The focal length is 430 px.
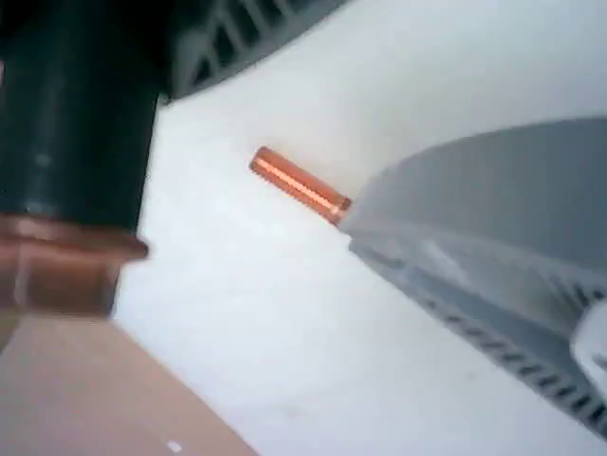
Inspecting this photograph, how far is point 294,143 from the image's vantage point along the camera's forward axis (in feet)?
0.562
